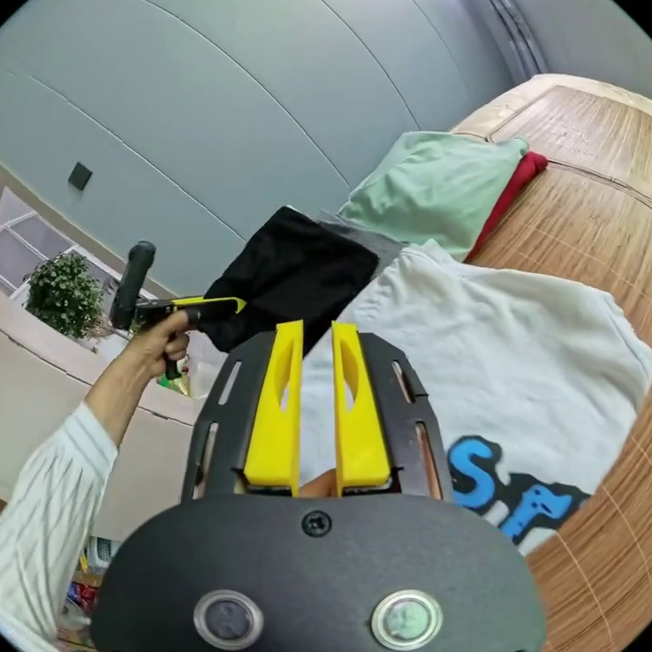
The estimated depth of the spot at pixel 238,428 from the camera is 0.070 meters.
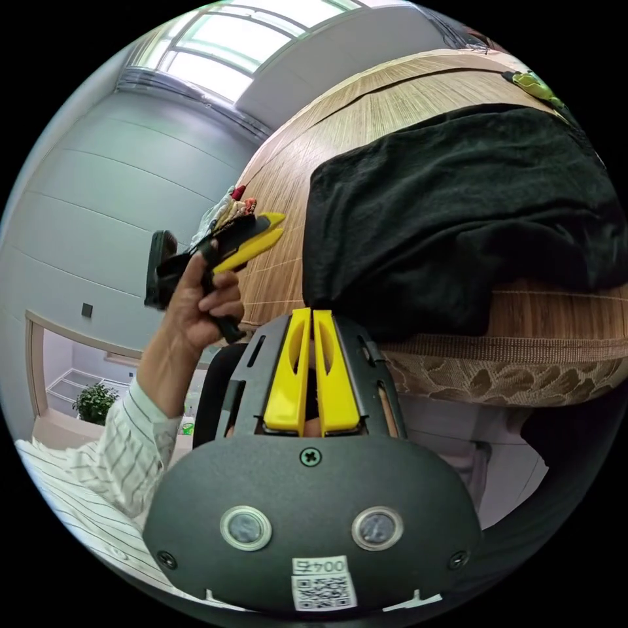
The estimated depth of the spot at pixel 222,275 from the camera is 0.179 meters.
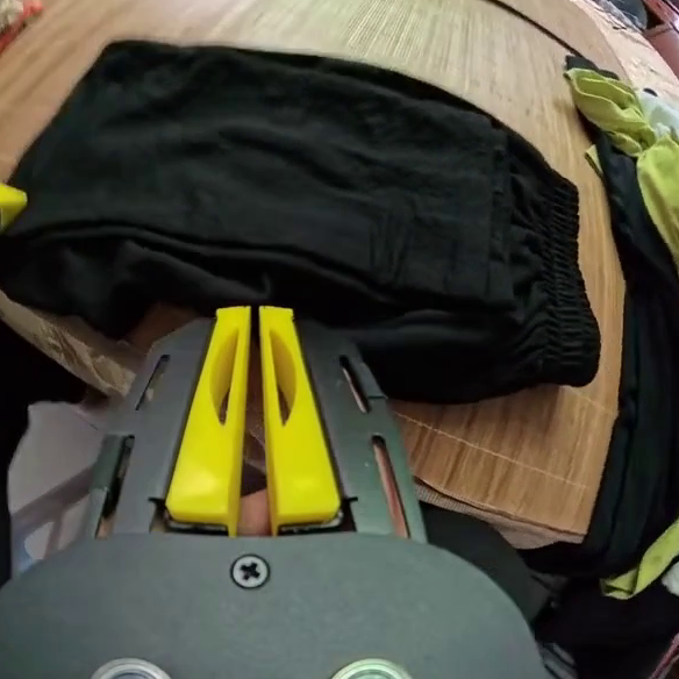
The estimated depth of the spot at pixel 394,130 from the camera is 0.241 meters.
